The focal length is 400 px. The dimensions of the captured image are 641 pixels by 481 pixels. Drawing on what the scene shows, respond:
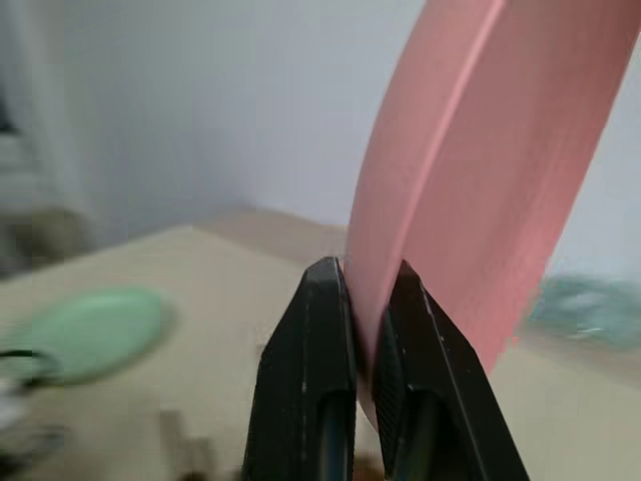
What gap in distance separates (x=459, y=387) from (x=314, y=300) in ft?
0.087

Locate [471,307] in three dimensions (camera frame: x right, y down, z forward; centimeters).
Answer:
(6.5, 2.8, 16.5)

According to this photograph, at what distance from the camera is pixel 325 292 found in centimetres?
6.9

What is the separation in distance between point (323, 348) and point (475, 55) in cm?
4.8

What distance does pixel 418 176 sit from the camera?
0.192 feet

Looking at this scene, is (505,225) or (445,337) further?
(505,225)

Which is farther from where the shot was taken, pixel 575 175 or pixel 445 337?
pixel 575 175

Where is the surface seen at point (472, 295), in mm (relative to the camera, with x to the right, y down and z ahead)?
(66, 23, 165)

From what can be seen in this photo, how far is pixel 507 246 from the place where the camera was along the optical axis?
0.172 metres

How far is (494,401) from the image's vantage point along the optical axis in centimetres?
6.1

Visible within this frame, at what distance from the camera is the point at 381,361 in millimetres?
65

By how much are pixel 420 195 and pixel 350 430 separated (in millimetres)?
37

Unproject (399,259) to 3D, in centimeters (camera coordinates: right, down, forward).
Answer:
(1.4, 0.3, 6.5)

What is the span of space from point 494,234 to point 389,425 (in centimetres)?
12.3

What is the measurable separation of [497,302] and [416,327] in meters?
0.128

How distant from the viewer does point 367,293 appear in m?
0.068

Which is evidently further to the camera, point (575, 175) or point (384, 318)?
point (575, 175)

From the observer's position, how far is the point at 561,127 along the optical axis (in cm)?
16.0

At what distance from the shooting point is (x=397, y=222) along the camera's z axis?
0.062 meters

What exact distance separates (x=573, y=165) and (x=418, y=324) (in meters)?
0.151

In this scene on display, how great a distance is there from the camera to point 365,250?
6.9 centimetres
